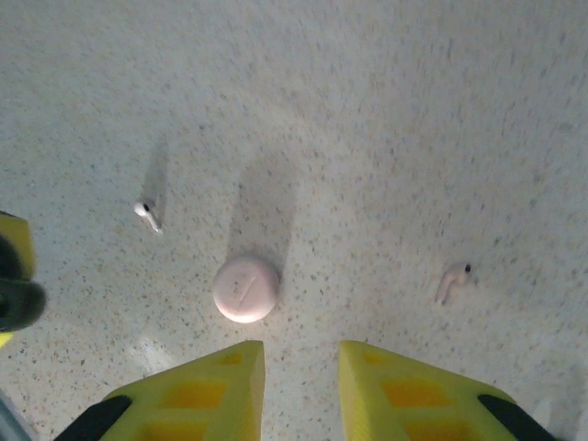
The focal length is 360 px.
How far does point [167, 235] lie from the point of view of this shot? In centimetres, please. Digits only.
30.3
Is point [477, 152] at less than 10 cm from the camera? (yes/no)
No.
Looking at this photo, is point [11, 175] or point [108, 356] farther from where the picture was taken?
point [11, 175]
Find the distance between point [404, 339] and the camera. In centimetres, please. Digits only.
24.0
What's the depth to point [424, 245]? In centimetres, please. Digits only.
25.3
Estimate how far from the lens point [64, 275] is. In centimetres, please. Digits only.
31.6
